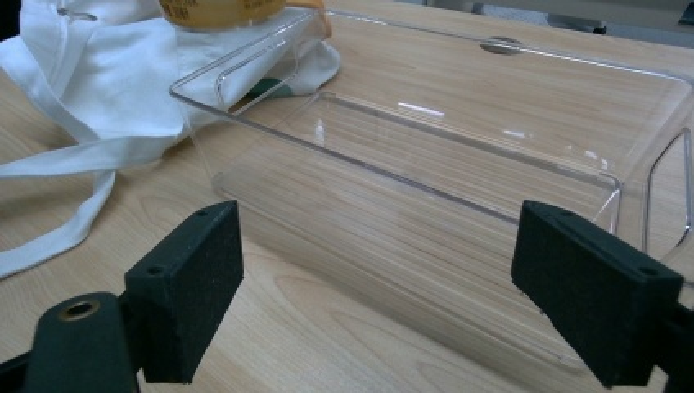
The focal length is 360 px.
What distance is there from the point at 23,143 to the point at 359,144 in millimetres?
296

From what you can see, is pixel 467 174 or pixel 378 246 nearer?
pixel 378 246

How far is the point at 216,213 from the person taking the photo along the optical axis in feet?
0.28

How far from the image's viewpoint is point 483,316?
0.605 feet

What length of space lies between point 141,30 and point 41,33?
8.2 centimetres

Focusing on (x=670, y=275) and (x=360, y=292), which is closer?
(x=670, y=275)

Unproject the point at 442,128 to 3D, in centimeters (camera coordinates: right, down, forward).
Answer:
(8.2, -5.8, 30.4)

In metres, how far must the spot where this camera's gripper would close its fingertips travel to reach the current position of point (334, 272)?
0.10

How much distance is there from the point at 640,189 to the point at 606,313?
234 mm

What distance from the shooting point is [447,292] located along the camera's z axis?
0.640ft

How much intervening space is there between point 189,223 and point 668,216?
28.4 cm

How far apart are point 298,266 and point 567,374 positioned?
0.474 feet

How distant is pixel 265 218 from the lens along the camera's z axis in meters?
0.24

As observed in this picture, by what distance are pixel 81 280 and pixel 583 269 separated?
0.812ft

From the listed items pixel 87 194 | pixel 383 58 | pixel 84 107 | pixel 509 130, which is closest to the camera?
pixel 87 194

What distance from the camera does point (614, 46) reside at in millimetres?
402

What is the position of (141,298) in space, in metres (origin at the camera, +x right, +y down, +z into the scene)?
(-0.036, 0.018, 0.063)

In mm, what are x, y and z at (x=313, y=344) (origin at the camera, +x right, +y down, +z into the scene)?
(-16, 74, 177)

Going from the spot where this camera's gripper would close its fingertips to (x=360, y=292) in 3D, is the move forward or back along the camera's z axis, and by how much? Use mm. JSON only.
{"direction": "forward", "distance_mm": 85}

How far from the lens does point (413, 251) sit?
21.5 cm

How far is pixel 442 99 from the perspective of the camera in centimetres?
33.6

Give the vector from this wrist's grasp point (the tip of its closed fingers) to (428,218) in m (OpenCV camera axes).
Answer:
(0.045, 0.008, 0.121)

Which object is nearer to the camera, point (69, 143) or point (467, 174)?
point (467, 174)

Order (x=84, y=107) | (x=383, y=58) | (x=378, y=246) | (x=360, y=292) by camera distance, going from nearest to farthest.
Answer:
1. (x=360, y=292)
2. (x=378, y=246)
3. (x=84, y=107)
4. (x=383, y=58)

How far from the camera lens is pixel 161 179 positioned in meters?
0.27

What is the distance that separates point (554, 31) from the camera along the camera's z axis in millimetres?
437

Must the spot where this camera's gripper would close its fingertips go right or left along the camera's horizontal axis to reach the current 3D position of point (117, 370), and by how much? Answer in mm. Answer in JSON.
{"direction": "left", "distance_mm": 39}
